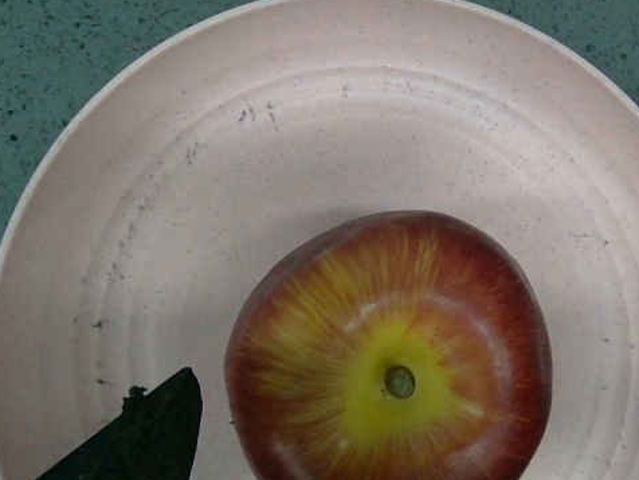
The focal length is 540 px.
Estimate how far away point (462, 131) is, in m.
0.19
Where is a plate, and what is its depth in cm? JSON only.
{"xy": [296, 114], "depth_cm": 18.3}
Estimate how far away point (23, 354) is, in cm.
15.4
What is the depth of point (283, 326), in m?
0.11
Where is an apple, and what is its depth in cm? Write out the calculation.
Position in the image: (388, 352)
Endpoints: (236, 430), (545, 327)
Span in the image = √((545 − 236)² + (430 − 327)²) = 326 px
Real span ≈ 7.0 cm
Depth = focal length × real span / span in the image = 540 × 7.0 / 326 = 11.6 cm
